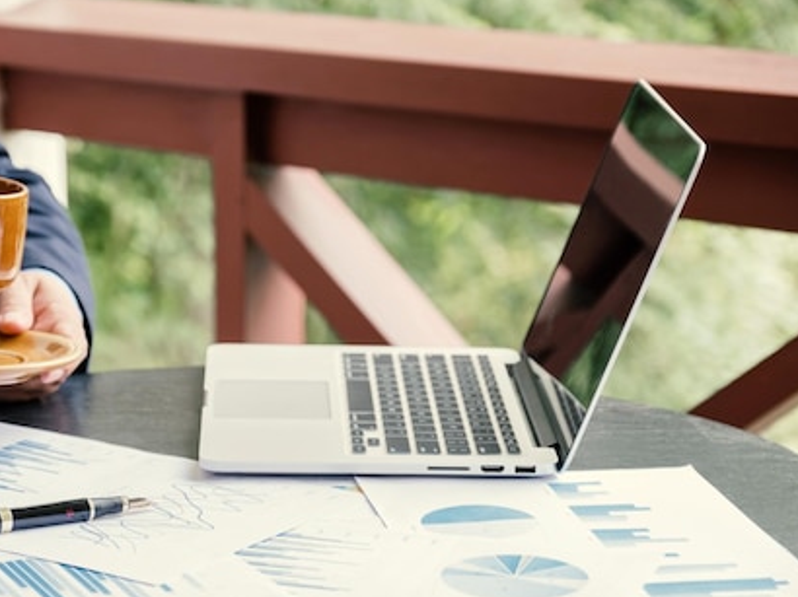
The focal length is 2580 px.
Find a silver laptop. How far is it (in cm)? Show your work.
Pixel: (468, 382)
Edge pixels: (215, 471), (701, 160)
Span in the image = sqrt((701 - 215)^2 + (471 - 160)^2) = 577 px
Real span ≈ 33.5 cm
Distance = focal length * real span / span in the image = 2580 * 33.5 / 577 = 149.8 cm
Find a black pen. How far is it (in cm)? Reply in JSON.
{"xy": [16, 518], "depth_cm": 135.0}
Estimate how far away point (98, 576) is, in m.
1.29
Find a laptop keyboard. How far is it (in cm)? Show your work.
Pixel: (425, 405)
Edge pixels: (347, 391), (508, 419)
Span in the image = sqrt((508 - 347)^2 + (419 - 391)^2) = 163 px
Real span ≈ 9.6 cm
Distance = focal length * real span / span in the image = 2580 * 9.6 / 163 = 152.0 cm
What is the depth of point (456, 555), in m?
1.31
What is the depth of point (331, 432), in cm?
147.3
